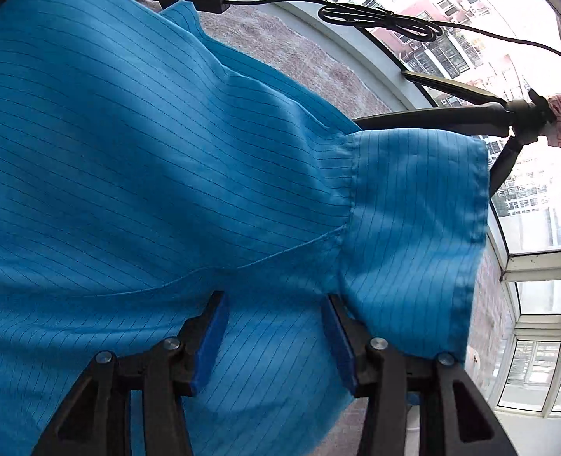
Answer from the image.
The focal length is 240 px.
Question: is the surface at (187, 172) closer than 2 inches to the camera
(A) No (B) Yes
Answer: (A) No

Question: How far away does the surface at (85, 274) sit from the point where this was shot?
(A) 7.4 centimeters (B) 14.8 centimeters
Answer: (A) 7.4 centimeters

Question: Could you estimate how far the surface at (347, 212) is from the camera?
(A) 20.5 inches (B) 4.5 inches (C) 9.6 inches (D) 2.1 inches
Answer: (B) 4.5 inches

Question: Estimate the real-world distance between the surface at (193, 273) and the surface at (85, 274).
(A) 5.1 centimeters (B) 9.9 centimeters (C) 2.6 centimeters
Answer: (A) 5.1 centimeters

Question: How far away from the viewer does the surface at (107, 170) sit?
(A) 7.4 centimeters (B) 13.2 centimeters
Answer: (A) 7.4 centimeters

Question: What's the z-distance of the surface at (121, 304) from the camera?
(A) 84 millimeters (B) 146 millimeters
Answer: (A) 84 millimeters

